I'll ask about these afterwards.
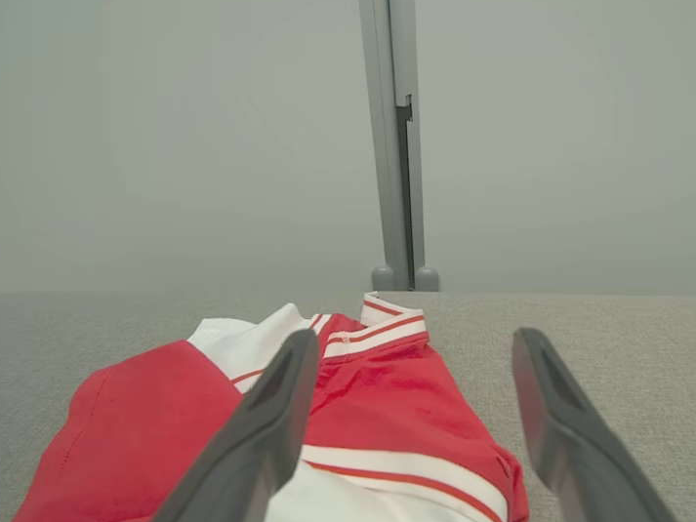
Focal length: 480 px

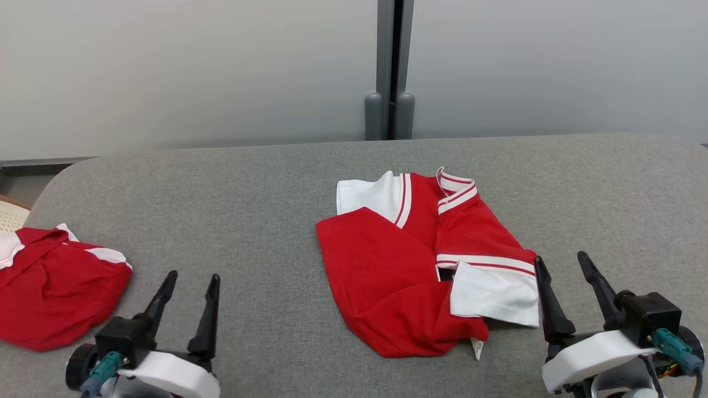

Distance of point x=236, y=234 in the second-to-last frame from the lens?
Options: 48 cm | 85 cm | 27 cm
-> 85 cm
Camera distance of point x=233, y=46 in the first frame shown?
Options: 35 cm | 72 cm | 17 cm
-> 72 cm
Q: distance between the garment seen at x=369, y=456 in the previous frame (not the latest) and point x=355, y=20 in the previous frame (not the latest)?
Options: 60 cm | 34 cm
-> 60 cm
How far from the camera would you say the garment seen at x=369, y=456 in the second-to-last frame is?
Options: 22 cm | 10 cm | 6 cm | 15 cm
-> 22 cm
